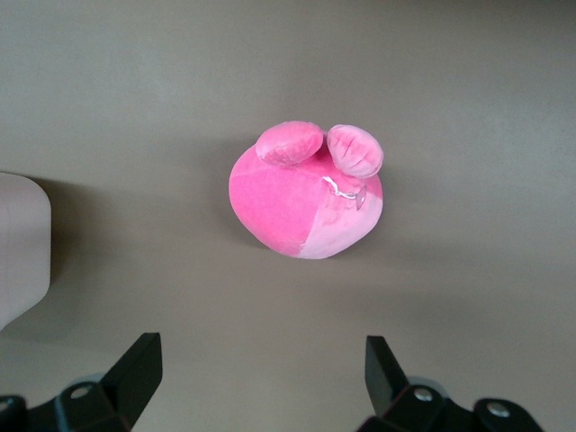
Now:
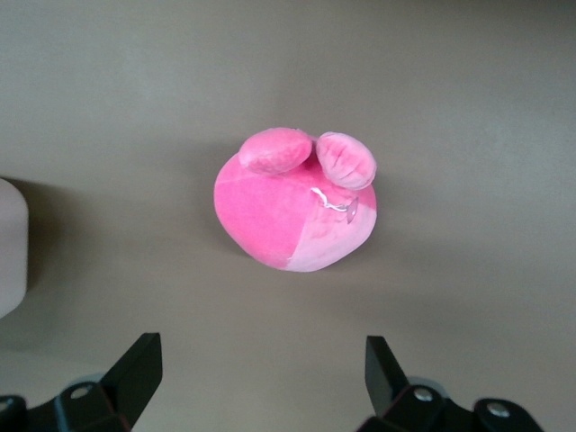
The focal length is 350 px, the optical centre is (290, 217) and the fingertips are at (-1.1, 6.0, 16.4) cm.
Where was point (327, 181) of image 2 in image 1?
[337, 170]
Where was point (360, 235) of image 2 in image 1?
[368, 222]
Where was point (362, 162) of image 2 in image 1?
[370, 151]
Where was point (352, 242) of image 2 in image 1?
[360, 229]
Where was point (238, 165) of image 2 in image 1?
[253, 157]
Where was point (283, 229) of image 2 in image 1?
[297, 216]
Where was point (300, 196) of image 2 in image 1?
[312, 185]
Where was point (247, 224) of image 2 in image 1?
[262, 213]
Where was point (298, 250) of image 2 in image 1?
[310, 237]
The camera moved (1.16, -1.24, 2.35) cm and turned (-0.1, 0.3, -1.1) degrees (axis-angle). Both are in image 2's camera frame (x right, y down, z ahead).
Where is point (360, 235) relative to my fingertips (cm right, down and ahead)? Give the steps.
Same point in image 1: (368, 222)
Lens distortion: small
Corrected for the turn = (368, 222) rotated by (0.1, -0.3, 1.1) degrees = (366, 223)
Shift in y = 223 − 235 = -12 px
Pixels from centre = 223 − 217 = 6 px
Depth = (focal length × move down − pixels from centre × move ahead) ÷ shift = (350 × (-1.24) − 6 × 2.35) ÷ (-12) = (-434 − 14.1) ÷ (-12) = -448.1 ÷ (-12) = 37.3 cm
Right of the camera = (x − centre x) × depth ÷ focal length = (360 − 290) × 37.3 ÷ 350 = 7.5 cm
Down from the camera = (y − centre y) × depth ÷ focal length = (235 − 217) × 37.3 ÷ 350 = 1.9 cm
From the fingertips = (right, down, depth) − fingertips = (7.5, 1.9, 37.3) − (-1.1, 6.0, 16.4) = (8.6, -4.1, 20.9) cm
Is that point where the fingertips would close? no
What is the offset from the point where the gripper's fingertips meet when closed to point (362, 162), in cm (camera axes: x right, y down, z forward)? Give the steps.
Same point in image 1: (370, 151)
Lens distortion: small
Corrected for the turn = (370, 151) rotated by (0.1, -0.3, 1.1) degrees = (369, 152)
Shift in y = 152 − 162 = -10 px
Pixels from centre = 152 − 217 = -65 px
Depth = (focal length × move down − pixels from centre × move ahead) ÷ shift = (350 × (-1.24) − (-65) × 2.35) ÷ (-10) = (-434 − (-152.75)) ÷ (-10) = -281.25 ÷ (-10) = 28.1 cm
Right of the camera = (x − centre x) × depth ÷ focal length = (362 − 290) × 28.1 ÷ 350 = 5.8 cm
Down from the camera = (y − centre y) × depth ÷ focal length = (162 − 217) × 28.1 ÷ 350 = -4.4 cm
From the fingertips = (right, down, depth) − fingertips = (5.8, -4.4, 28.1) − (-1.1, 6.0, 16.4) = (6.9, -10.4, 11.7) cm
Is that point where the fingertips would close? no
